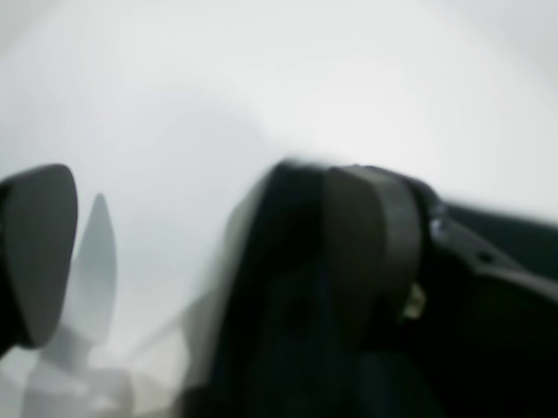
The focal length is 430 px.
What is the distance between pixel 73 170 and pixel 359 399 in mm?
115

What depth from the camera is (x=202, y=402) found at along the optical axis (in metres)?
0.132

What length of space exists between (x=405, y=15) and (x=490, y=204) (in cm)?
6.6

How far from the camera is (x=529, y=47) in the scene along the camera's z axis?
151 mm

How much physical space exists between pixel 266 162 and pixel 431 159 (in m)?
0.052

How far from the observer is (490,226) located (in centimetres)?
14.6

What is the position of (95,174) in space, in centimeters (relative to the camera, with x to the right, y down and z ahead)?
(-6.0, -1.1, 13.3)

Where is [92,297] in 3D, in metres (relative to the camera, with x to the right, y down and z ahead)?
(-0.059, 0.028, 0.130)

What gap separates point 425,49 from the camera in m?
0.148

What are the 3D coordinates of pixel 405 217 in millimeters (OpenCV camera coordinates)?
(21, 1, 78)

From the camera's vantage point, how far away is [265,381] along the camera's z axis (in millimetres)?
135

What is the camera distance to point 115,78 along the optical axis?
0.446 ft

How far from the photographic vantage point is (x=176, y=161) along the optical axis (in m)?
0.136

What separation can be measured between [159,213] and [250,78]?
0.053 metres

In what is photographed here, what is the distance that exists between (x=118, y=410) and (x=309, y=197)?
0.293ft

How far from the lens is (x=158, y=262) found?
133 millimetres

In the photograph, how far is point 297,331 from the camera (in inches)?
5.40

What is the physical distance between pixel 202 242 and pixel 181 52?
2.49 inches
